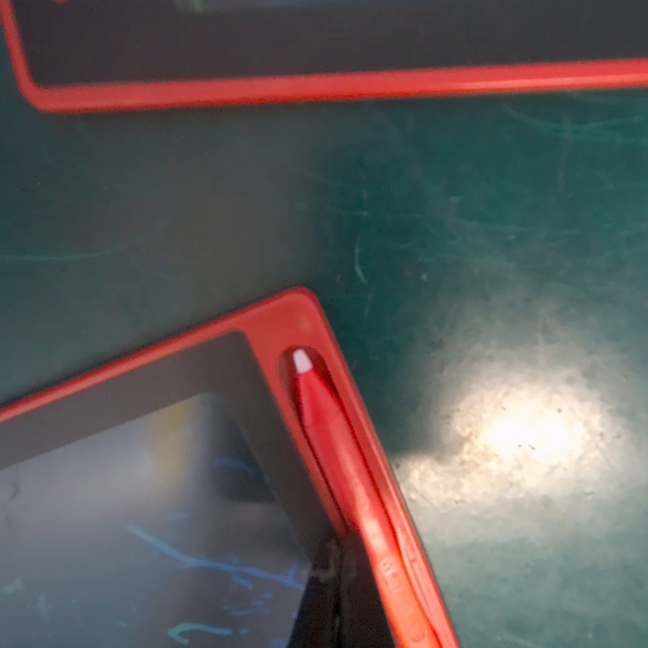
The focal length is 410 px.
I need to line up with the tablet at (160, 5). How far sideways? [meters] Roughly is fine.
0.03 meters left
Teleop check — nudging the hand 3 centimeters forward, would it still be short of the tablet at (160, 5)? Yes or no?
no
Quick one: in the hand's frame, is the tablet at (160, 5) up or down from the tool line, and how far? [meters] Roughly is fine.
0.10 meters up
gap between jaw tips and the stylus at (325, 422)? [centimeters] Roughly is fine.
3 centimeters
